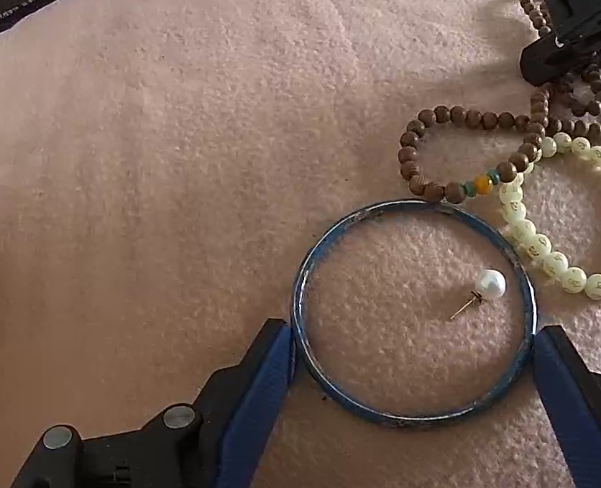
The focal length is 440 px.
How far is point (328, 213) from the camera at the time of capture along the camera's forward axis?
0.140 meters

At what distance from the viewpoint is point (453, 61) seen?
17.1 cm

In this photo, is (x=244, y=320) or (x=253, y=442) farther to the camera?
(x=244, y=320)

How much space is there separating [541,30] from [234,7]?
0.516 ft

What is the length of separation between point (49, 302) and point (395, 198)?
0.125 metres

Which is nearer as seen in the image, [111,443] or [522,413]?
[111,443]

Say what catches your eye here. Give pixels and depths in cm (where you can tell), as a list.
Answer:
- blue bangle [407, 416]
- pearl stud earring [492, 282]: 11.8 cm

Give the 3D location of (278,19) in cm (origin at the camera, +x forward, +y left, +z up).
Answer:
(19.9, 1.5, 10.8)

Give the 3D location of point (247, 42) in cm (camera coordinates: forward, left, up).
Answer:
(19.1, 2.8, 9.1)

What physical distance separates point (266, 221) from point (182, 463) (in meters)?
0.084

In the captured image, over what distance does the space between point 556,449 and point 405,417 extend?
0.141 feet

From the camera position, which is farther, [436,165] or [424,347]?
[436,165]

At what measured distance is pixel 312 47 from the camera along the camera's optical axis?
183mm

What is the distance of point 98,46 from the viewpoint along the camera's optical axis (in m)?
0.209

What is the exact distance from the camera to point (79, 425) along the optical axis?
115 millimetres

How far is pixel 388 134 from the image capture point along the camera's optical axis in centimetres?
15.3

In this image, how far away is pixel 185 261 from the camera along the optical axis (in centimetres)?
13.7

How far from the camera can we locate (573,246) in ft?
0.402
